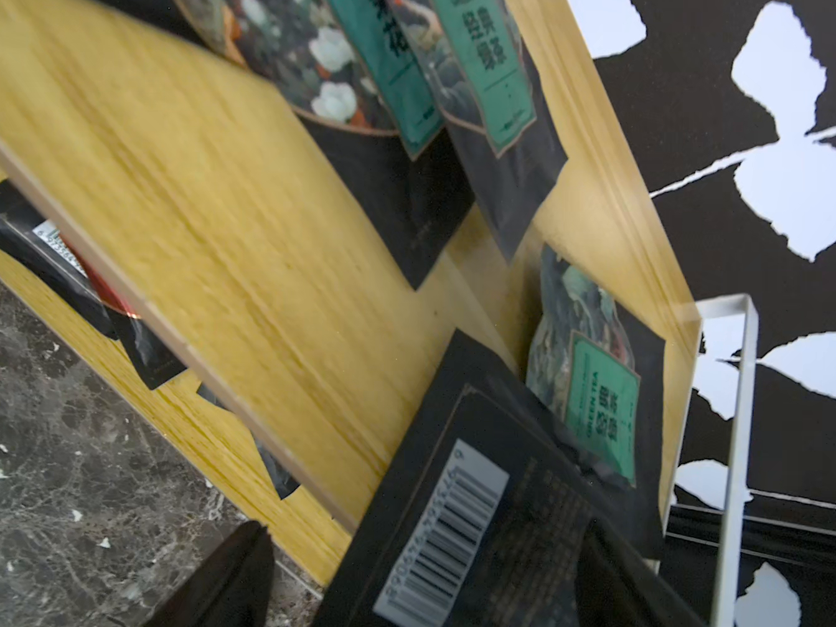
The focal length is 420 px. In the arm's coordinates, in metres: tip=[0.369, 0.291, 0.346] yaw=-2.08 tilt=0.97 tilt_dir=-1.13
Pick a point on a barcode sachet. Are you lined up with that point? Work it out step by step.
Barcode sachet: at (498, 483)
Spot straight below the gripper: (421, 535)
Gap right in the picture: about 0.012 m
Gap up in the picture: about 0.011 m
Picture right, in the arm's axes = (cos(yaw), sin(yaw)) = (cos(-2.08), sin(-2.08)) = (-0.487, -0.873)
Picture up, in the arm's axes = (-sin(yaw), cos(yaw)) = (0.873, -0.487)
Move = gap right * picture right + gap up * picture up = 0.012 * (-0.487, -0.873) + 0.011 * (0.873, -0.487) = (0.004, -0.016) m
Target = tip + move = (0.369, 0.291) + (0.004, -0.016) = (0.373, 0.275) m
Distance to move = sqrt(0.004^2 + (-0.016)^2) = 0.016 m
Lined up (within 0.02 m)? 0.016 < 0.02, so yes
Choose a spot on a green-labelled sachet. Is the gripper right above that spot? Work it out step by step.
Green-labelled sachet: at (600, 395)
Spot straight below the gripper: (421, 535)
Gap right in the picture: about 0.067 m
Gap up in the picture: about 0.032 m
Picture right, in the arm's axes = (cos(yaw), sin(yaw)) = (cos(-2.08), sin(-2.08)) = (-0.487, -0.873)
Picture up, in the arm's axes = (-sin(yaw), cos(yaw)) = (0.873, -0.487)
Move = gap right * picture right + gap up * picture up = 0.067 * (-0.487, -0.873) + 0.032 * (0.873, -0.487) = (-0.005, -0.074) m
Target = tip + move = (0.369, 0.291) + (-0.005, -0.074) = (0.364, 0.217) m
Distance to move = sqrt((-0.005)^2 + (-0.074)^2) = 0.074 m
Lined up (within 0.02 m)? 0.074 >= 0.02, so no
